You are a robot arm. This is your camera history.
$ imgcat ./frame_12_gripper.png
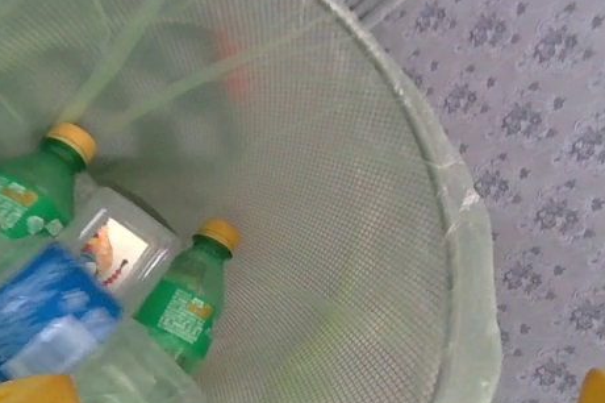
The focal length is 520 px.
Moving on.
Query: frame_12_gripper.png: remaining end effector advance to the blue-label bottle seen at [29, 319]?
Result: 106 mm
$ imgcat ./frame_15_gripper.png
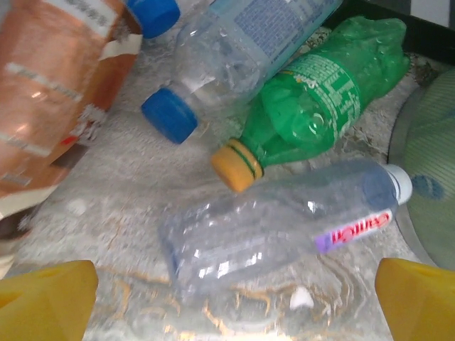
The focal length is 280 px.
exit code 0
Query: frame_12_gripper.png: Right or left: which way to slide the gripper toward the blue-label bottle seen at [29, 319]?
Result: Left
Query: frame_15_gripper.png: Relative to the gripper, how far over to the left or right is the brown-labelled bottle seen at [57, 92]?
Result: Left by 82 mm
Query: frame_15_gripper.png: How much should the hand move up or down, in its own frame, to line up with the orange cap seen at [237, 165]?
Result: Up by 4 mm
